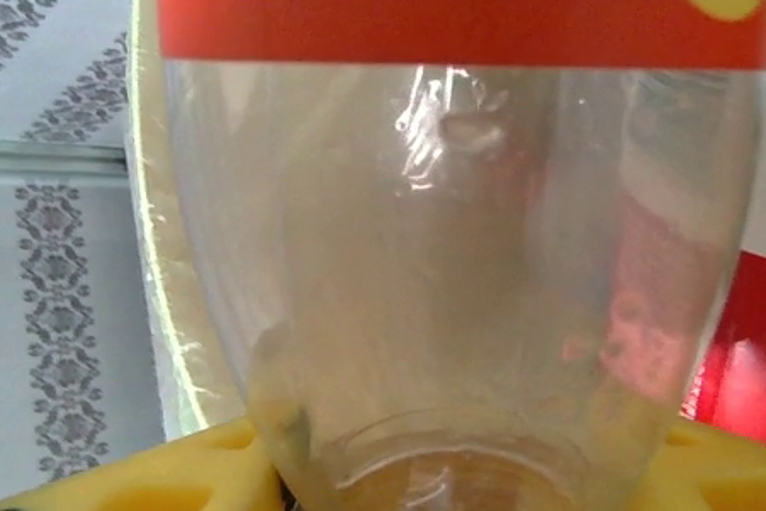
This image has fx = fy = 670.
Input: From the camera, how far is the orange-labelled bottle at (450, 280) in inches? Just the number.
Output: 2.4
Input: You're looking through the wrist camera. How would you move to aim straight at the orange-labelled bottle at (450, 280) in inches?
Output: 0.0 left and 1.5 up
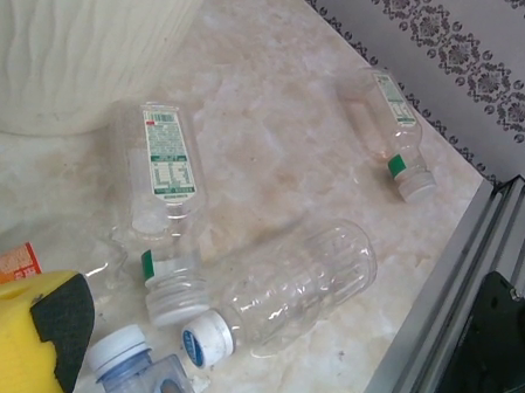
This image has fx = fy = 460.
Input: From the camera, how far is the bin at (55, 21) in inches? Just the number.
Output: 10.5
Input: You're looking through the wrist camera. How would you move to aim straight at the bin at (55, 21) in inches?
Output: 6.0 left and 0.5 up
